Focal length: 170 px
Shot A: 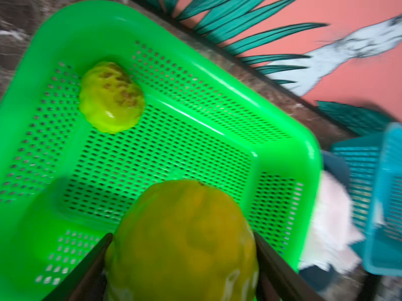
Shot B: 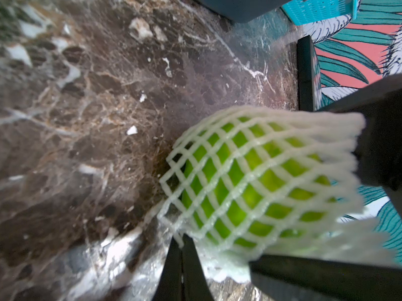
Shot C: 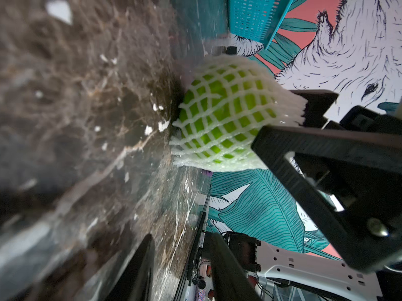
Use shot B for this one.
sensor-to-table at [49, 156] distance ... 6.1 centimetres
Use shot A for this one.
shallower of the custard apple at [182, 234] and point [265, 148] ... The custard apple at [182, 234]
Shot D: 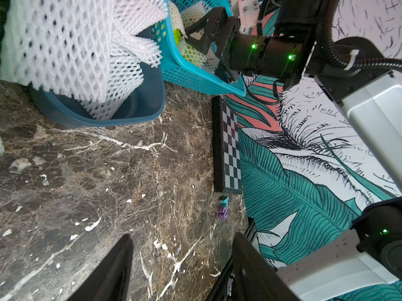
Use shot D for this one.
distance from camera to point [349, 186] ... 58.1 centimetres
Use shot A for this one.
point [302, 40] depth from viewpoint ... 28.1 centimetres
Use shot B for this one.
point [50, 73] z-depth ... 6.2 centimetres
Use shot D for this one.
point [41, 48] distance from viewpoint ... 10.8 centimetres
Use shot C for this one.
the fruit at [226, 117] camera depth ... 10.7 centimetres
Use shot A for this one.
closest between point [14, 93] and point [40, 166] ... Point [14, 93]
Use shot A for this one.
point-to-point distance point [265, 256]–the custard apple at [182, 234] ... 4.2 centimetres
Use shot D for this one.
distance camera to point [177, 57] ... 23.9 centimetres
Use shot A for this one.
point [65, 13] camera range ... 12.7 centimetres
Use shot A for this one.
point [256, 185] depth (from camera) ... 33.7 centimetres
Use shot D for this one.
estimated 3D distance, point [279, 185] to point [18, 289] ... 70.6 centimetres
